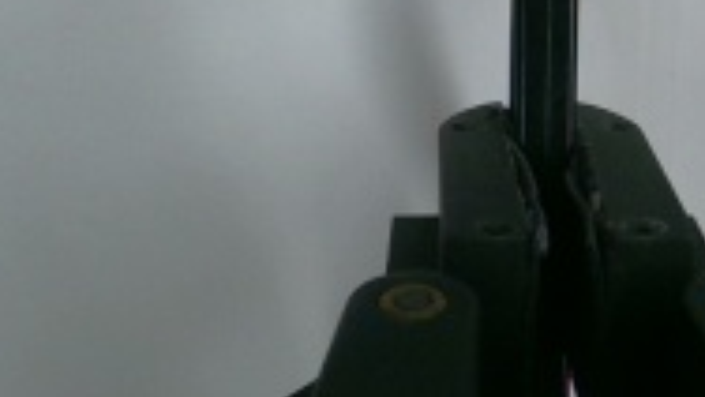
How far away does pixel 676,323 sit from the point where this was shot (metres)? 0.073 m
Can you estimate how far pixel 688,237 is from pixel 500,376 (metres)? 0.022 m
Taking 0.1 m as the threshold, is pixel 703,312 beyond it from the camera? no
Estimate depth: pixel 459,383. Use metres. 0.063 m
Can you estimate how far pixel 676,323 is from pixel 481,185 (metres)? 0.024 m
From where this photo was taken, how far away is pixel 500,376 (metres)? 0.079 m
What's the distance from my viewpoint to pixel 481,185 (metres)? 0.086 m
